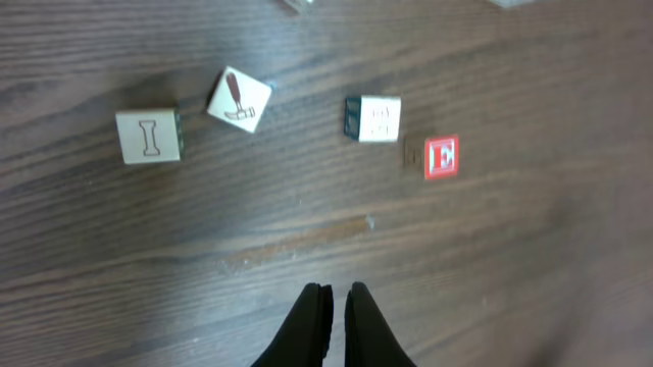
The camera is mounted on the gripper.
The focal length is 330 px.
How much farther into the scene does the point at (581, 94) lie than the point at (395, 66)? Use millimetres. 64 millimeters.
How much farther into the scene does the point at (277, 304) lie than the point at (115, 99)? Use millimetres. 71 millimeters.
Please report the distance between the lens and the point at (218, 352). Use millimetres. 271 millimeters.
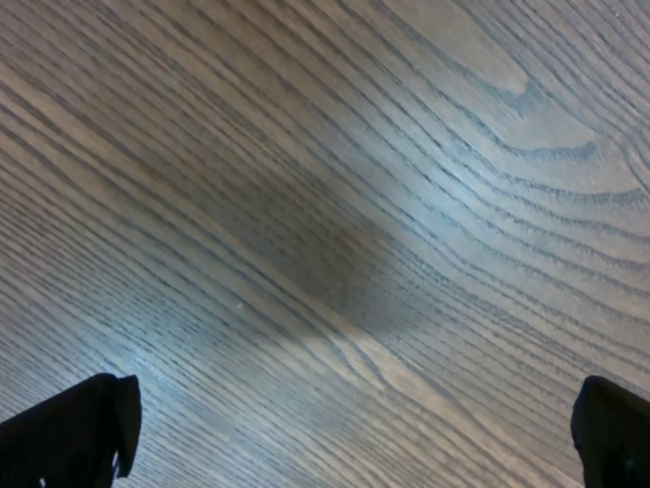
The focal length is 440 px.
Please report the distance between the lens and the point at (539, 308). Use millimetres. 194 millimeters.
